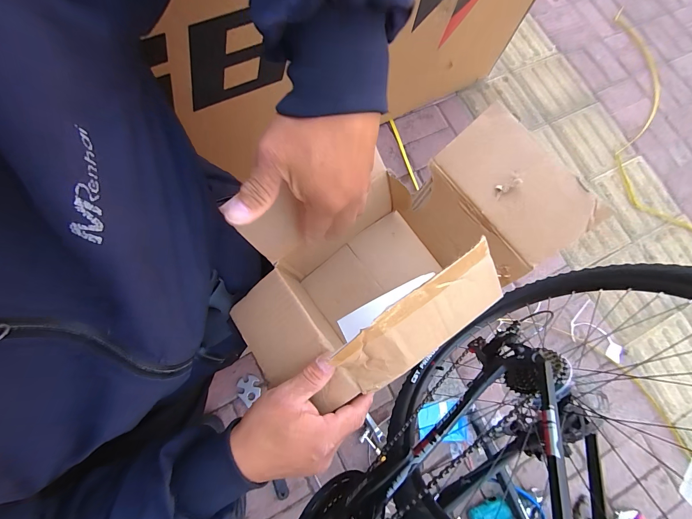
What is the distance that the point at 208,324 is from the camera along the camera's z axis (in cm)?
33.7

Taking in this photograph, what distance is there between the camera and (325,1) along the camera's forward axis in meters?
0.17

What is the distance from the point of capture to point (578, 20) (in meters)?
1.16

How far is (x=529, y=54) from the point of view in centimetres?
112.2

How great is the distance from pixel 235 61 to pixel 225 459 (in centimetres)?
64.0

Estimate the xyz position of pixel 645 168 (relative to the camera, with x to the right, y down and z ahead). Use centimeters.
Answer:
(100.4, -30.6, 102.7)

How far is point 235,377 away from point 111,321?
70.4 cm

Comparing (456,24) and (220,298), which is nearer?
(220,298)

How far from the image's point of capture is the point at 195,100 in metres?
0.61

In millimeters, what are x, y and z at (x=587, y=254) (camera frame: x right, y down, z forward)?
(755, -15, 960)

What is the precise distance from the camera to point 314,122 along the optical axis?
0.675 feet

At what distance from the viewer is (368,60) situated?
7.99 inches

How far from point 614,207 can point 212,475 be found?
1278 millimetres

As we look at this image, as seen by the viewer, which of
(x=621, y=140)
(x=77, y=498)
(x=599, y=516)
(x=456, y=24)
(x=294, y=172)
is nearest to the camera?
(x=294, y=172)

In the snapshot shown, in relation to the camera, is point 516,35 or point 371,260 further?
point 516,35

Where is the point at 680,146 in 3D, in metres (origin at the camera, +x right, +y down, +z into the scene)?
(1.123, -0.379, 1.027)

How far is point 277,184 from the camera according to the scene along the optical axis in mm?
231

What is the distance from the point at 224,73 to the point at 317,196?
0.52m

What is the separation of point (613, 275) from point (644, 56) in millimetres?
1061

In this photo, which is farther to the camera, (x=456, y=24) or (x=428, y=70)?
(x=428, y=70)

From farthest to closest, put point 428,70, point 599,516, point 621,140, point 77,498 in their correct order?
point 621,140 > point 428,70 > point 599,516 > point 77,498

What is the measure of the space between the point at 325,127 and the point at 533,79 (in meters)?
1.27

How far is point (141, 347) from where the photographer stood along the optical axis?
0.710ft
